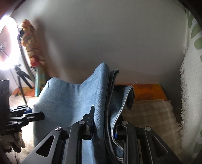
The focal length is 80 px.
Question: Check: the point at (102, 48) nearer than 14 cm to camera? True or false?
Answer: False

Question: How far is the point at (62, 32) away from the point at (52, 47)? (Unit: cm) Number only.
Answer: 6.6

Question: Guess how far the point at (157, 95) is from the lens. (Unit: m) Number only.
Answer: 0.238

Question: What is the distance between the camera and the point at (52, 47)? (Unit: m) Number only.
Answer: 0.201

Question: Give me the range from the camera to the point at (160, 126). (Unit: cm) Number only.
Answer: 15.8

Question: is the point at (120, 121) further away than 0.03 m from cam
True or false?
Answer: True

